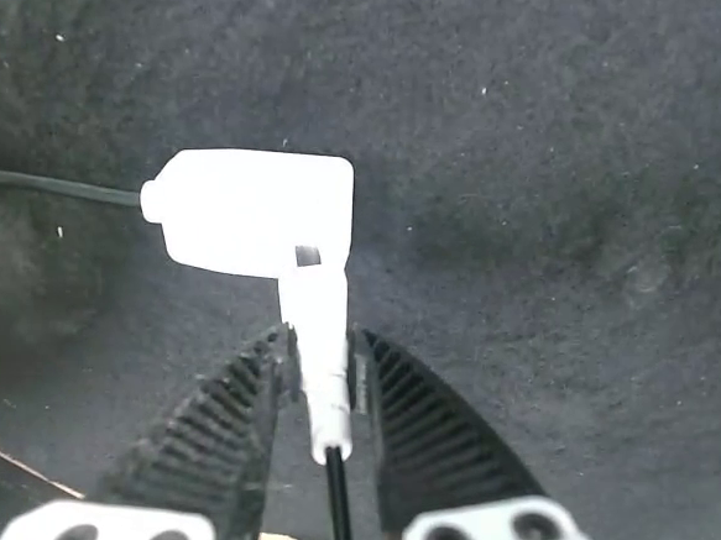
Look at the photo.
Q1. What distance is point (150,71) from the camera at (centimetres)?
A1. 14.1 centimetres.

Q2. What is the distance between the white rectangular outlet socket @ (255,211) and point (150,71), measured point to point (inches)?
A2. 1.7 inches.

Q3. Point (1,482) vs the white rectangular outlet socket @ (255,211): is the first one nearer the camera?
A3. No.

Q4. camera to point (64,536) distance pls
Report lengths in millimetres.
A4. 67 millimetres.

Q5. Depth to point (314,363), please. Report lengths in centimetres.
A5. 12.1 centimetres.

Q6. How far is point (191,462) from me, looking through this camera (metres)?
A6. 0.082 metres.

